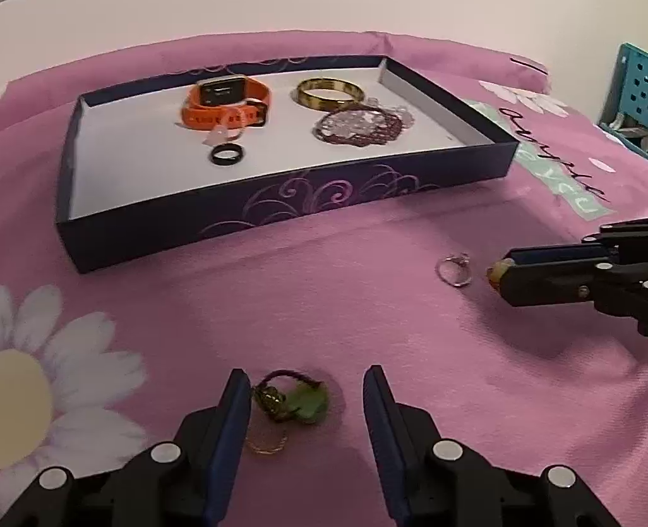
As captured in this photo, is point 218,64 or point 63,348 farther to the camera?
point 218,64

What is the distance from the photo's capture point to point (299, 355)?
14.9 centimetres

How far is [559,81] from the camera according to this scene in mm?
593

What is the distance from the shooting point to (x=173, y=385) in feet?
0.43

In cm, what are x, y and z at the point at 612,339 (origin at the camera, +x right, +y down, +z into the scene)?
(16.0, 4.0, 16.8)

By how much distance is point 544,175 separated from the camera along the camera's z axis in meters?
0.29

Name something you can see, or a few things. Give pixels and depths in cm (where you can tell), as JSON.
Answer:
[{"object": "orange watch", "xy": [227, 102]}, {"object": "navy tray", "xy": [290, 206], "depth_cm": 20.0}, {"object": "gold chain", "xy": [268, 452]}, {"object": "bangle", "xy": [330, 92]}, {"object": "black ring", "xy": [227, 155]}]

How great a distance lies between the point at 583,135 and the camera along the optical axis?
1.269 ft

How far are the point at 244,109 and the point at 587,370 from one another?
0.27 meters

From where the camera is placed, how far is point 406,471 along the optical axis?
0.228 feet

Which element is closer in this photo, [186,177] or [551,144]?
[186,177]

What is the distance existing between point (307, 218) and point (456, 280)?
0.278 feet

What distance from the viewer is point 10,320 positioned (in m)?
0.14

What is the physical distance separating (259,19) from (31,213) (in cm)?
30.9

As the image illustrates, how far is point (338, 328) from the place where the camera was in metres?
0.16

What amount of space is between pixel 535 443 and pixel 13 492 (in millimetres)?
200

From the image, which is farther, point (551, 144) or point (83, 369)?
point (551, 144)

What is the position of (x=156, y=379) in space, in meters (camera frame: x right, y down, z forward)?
(-0.063, 0.044, 0.133)
